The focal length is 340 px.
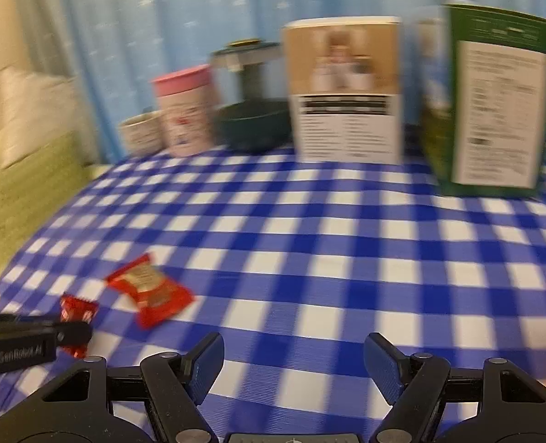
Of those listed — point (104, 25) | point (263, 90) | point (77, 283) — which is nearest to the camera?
point (77, 283)

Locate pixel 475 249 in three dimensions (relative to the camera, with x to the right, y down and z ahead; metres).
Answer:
(0.173, 0.020, 0.258)

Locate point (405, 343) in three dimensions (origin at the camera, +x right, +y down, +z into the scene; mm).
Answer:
(86, 78, 201)

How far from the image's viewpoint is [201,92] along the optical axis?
515mm

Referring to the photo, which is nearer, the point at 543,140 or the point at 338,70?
the point at 543,140

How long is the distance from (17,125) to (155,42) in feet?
1.900

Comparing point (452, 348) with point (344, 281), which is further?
point (344, 281)

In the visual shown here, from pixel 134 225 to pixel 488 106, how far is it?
397 mm

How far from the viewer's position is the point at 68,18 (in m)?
0.914

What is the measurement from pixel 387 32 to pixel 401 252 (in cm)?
24.5

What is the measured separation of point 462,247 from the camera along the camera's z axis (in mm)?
263

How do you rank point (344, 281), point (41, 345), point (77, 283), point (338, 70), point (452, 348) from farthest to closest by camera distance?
point (338, 70), point (77, 283), point (344, 281), point (452, 348), point (41, 345)

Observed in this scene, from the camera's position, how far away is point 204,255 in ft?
1.025

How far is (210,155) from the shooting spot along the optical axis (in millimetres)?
525

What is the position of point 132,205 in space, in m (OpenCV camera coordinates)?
(-0.183, -0.024, 0.423)

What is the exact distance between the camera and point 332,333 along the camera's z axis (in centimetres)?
21.9

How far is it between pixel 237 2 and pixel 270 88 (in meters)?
0.351

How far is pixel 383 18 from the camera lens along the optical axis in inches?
13.78

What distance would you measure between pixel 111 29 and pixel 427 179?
106.7 cm

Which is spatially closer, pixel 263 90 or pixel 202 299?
pixel 202 299

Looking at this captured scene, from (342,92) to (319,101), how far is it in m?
0.032

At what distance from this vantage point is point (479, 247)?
258 millimetres

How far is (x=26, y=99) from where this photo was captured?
93.8cm
